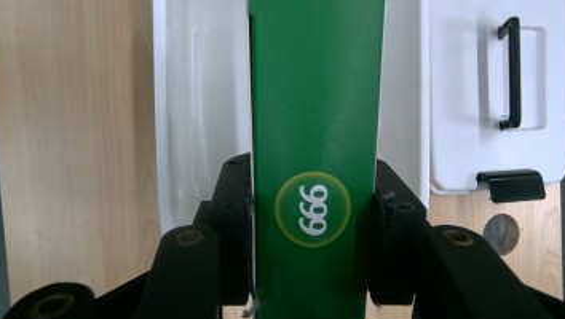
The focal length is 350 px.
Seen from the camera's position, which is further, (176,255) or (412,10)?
(412,10)

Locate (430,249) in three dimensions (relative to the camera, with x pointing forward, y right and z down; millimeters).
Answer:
(71, 30, 18)

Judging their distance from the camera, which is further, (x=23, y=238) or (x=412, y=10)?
(x=23, y=238)

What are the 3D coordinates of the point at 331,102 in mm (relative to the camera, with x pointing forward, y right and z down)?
(80, 11, -13)

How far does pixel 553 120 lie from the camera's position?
0.383 meters

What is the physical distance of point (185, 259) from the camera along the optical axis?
64 millimetres

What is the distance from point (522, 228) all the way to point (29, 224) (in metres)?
0.523

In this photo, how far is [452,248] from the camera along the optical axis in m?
0.069

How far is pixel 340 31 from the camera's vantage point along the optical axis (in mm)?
76

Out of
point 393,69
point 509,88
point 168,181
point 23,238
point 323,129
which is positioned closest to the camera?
point 323,129

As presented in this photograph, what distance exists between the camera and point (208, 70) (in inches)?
13.02

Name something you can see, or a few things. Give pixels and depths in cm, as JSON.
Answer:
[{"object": "lid", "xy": [498, 75], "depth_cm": 36.7}, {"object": "green carton", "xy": [318, 133], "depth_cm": 8.1}, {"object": "white bin", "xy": [200, 93], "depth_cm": 33.0}]

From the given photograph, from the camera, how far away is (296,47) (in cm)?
7.7

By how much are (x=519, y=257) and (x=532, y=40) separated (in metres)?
0.247

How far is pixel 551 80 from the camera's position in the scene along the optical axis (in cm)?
38.3

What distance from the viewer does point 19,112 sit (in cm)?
29.8

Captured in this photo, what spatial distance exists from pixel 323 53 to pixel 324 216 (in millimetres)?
38

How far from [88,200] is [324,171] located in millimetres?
298
